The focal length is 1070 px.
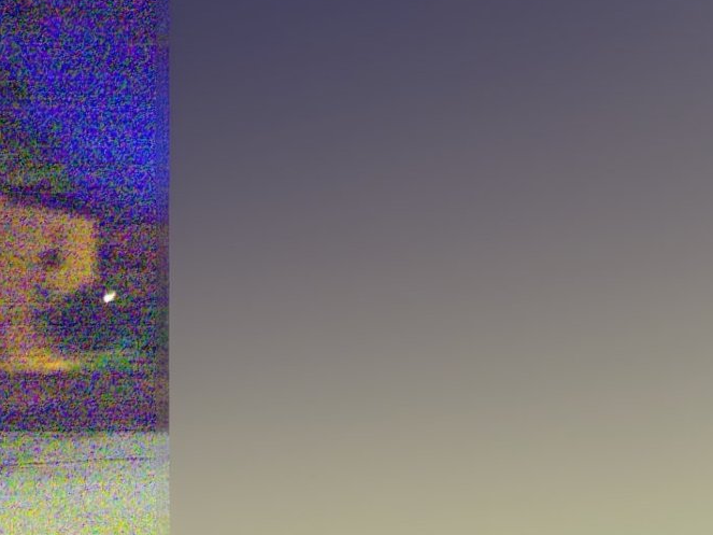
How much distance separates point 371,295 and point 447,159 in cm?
273

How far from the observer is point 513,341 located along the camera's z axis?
15003 millimetres

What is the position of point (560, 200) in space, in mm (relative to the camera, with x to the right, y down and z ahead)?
(3326, -1065, 18747)

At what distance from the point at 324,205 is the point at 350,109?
175 cm

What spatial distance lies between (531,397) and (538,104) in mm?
5845

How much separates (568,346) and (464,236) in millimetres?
4462

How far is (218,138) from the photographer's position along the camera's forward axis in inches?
821

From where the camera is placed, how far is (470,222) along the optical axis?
1922 centimetres

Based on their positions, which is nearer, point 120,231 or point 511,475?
point 511,475

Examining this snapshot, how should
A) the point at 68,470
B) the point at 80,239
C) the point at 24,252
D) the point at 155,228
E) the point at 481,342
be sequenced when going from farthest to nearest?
the point at 155,228 > the point at 80,239 > the point at 24,252 > the point at 481,342 > the point at 68,470

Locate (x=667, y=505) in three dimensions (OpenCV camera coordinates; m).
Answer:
(2.13, 1.62, 7.87)

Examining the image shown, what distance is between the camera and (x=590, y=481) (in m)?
10.3

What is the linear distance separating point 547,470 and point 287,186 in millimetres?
10495

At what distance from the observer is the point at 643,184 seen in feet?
60.2

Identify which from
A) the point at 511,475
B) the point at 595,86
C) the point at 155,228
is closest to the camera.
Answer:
the point at 511,475

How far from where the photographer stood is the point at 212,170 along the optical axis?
20.9 m

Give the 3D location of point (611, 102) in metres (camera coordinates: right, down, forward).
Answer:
(4.05, -2.59, 18.51)

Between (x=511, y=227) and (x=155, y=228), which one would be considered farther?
(x=155, y=228)

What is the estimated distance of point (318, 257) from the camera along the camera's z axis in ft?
65.9

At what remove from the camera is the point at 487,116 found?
1921 cm

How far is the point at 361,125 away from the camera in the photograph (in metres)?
20.0

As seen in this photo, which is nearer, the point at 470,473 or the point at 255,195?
the point at 470,473

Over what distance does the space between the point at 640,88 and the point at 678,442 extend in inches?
273
